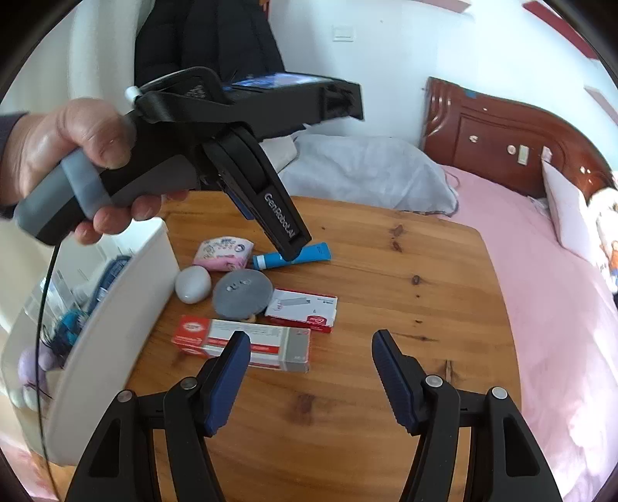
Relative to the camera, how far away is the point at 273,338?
0.21 m

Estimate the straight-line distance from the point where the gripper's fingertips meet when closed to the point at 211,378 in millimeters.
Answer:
66

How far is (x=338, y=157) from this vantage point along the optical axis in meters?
0.70

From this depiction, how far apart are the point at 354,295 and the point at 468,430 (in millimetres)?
197

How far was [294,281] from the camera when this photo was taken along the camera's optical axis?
11.22 inches

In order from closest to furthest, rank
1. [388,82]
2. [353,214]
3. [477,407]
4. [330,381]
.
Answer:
[477,407]
[330,381]
[353,214]
[388,82]

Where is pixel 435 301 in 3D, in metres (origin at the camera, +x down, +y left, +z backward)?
(0.037, -0.147, -0.258)

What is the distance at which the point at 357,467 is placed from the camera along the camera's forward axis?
0.467 ft

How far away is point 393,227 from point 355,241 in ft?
0.24

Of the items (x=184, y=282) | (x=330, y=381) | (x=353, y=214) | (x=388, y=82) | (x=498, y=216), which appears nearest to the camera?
(x=330, y=381)

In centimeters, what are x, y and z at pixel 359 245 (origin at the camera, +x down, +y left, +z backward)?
(-3.4, -6.5, -32.9)

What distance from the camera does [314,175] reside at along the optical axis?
2.207ft

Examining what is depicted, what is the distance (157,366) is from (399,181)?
70.2 centimetres

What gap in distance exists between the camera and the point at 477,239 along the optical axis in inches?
13.38

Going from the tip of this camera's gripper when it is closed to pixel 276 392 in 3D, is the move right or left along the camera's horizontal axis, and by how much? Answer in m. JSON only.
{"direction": "left", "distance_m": 0.034}

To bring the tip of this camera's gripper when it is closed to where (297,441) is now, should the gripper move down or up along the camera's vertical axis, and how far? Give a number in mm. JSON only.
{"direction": "down", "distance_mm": 107}

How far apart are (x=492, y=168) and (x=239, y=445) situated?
115.2 centimetres

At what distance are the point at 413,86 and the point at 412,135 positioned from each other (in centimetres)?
23.9

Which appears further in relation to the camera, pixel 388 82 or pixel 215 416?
pixel 388 82

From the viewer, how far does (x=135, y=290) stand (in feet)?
0.66

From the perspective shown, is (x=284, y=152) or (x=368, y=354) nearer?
(x=368, y=354)

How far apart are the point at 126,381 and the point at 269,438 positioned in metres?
0.17

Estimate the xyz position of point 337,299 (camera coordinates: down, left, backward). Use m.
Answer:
(0.030, -0.025, -0.250)

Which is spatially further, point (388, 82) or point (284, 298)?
point (388, 82)

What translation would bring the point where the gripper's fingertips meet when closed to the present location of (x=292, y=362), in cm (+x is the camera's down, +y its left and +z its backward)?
(4.2, 1.9, -6.5)

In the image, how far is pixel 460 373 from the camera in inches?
7.58

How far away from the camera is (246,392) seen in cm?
19.2
